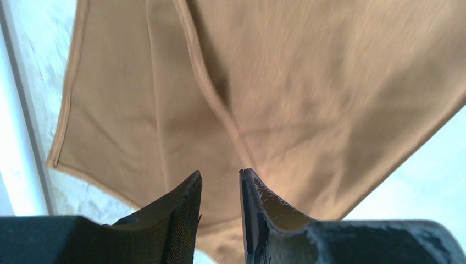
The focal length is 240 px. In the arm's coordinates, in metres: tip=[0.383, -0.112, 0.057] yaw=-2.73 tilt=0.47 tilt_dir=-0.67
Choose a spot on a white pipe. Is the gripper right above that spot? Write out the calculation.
White pipe: at (18, 167)
Going straight down, the gripper lands at: (239, 144)
Offset right in the picture ≈ -0.202 m
Offset up in the picture ≈ -0.033 m
Picture right, in the arm's axes = (cos(yaw), sin(yaw)) = (cos(-2.73), sin(-2.73)) = (-0.916, -0.400)
Picture up, in the arm's axes = (-sin(yaw), cos(yaw)) = (0.400, -0.916)
Move = offset right · picture right + offset up · picture up = -0.202 · (-0.916, -0.400) + (-0.033) · (0.400, -0.916) = (0.172, 0.111) m
New position = tip + move = (0.383, -0.112) + (0.172, 0.111) = (0.555, -0.001) m
Length of the move = √(0.172² + 0.111²) = 0.205 m
Lined up (within 0.02 m)? 0.205 ≥ 0.02, so no
